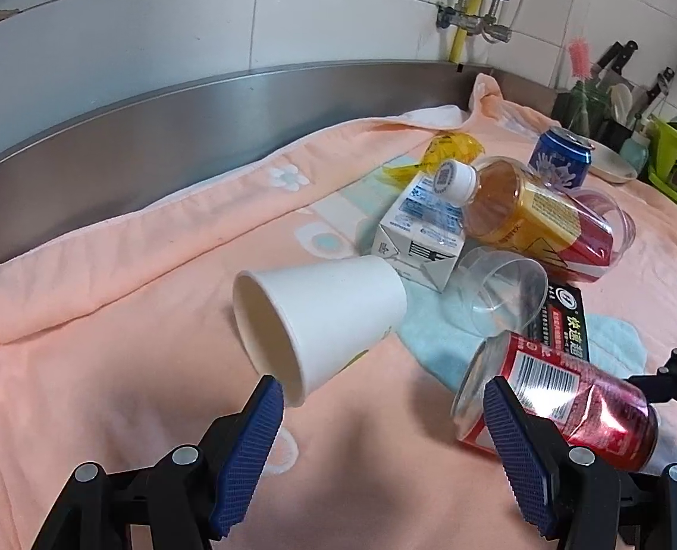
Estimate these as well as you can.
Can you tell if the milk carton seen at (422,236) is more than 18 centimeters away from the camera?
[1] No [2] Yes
2
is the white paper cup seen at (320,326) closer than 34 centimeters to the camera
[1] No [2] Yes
2
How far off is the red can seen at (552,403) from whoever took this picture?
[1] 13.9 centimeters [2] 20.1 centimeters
1
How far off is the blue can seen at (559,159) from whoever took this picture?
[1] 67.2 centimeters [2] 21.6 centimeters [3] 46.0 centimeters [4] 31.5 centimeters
4
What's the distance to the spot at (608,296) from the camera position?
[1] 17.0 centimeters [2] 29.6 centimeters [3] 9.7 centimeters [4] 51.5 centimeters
2
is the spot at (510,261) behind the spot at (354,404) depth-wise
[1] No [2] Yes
2
